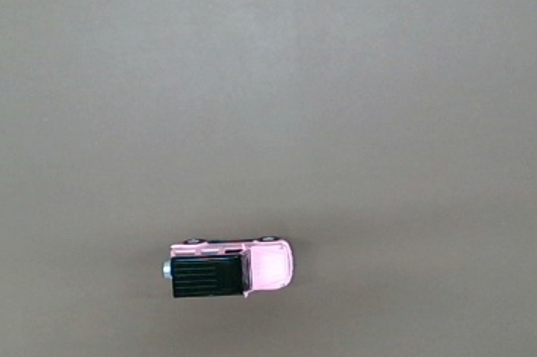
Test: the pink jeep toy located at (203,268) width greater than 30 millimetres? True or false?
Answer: True
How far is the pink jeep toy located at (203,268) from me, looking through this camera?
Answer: 56.0 centimetres
